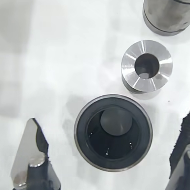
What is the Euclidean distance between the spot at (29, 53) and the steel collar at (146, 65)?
12.8 centimeters

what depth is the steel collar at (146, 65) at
12.5 centimeters

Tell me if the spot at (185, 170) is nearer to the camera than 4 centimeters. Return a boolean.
False

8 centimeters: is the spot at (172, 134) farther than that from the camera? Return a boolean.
True

